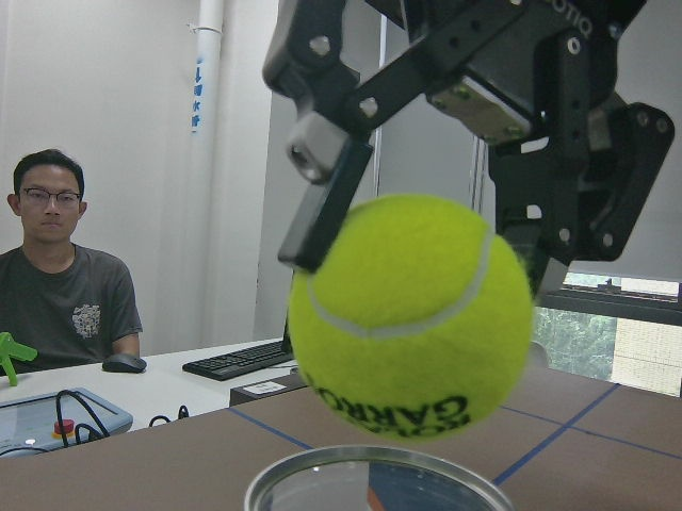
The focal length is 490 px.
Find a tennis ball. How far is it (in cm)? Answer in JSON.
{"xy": [410, 324], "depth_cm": 12.4}
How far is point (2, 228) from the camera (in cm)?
210.4
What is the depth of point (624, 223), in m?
0.171
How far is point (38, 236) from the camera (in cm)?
141.5
